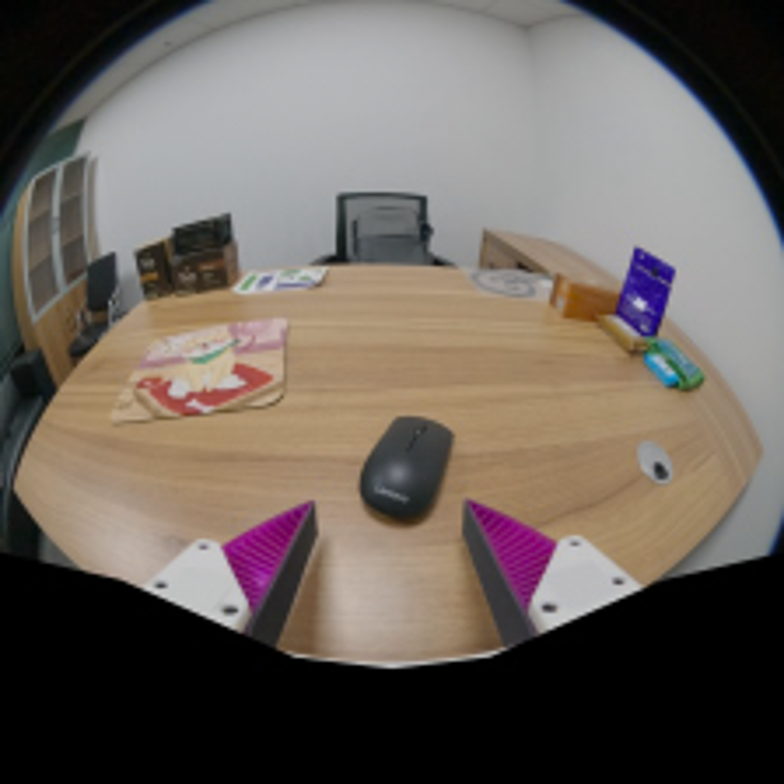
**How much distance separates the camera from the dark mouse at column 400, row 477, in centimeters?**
Looks like 21.7 centimeters.

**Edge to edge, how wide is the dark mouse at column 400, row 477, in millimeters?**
It's about 54 millimeters across.

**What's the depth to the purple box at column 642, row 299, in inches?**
Its depth is about 18.8 inches.

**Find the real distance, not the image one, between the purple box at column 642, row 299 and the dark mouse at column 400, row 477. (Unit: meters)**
roughly 0.659 meters

